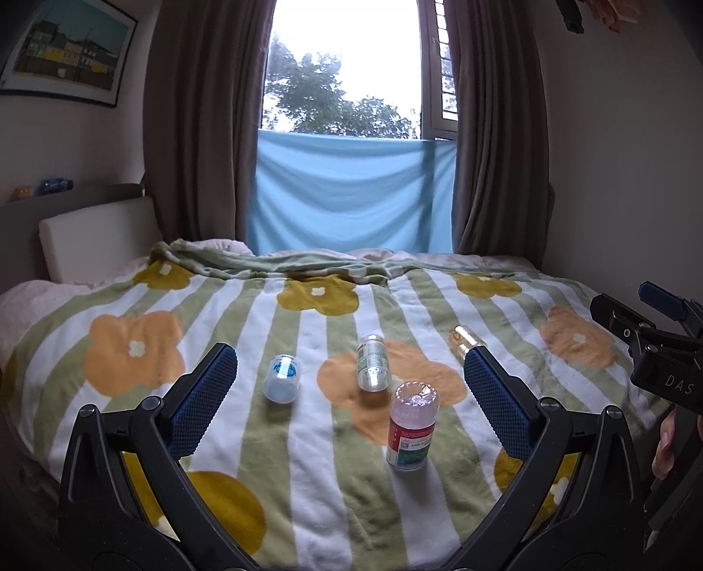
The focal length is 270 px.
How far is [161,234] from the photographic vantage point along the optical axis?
1.047 m

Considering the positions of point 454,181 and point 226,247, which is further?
point 454,181

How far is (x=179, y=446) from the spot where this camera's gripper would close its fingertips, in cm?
9.2

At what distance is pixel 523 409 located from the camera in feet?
0.207

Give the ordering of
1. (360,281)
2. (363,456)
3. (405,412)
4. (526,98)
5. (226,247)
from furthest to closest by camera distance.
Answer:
(526,98), (226,247), (360,281), (363,456), (405,412)

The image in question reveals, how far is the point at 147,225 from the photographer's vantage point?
943 millimetres

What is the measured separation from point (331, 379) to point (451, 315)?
382 mm

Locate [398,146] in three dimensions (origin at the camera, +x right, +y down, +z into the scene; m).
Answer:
(0.238, -0.637, 1.276)

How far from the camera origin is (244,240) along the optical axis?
1220mm

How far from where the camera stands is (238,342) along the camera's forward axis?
55.8 centimetres

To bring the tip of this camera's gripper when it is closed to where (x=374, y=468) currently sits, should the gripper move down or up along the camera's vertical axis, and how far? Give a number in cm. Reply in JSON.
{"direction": "down", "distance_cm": 23.3}

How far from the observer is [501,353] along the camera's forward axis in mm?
538

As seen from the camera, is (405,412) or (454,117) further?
(454,117)

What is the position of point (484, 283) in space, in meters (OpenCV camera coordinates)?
(0.440, 0.042, 0.822)

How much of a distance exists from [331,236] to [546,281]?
1.008 meters

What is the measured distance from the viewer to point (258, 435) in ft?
1.074

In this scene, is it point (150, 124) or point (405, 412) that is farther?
point (150, 124)

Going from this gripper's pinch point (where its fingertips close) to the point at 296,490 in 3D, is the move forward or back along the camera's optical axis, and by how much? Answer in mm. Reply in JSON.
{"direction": "forward", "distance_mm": 121}

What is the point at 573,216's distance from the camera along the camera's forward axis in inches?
39.62

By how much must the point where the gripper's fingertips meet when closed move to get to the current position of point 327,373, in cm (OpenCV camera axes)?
(-4.6, 16.3, 36.7)

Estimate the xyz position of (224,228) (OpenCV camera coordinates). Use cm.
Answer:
(-56.0, -18.8, 109.5)

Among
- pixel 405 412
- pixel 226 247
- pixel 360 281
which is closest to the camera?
pixel 405 412

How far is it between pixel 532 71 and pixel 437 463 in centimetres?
181.5

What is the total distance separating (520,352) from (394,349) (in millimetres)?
306

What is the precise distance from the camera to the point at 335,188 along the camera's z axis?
129.5 centimetres

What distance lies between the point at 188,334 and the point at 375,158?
3.760 ft

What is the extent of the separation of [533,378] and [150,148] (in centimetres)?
161.5
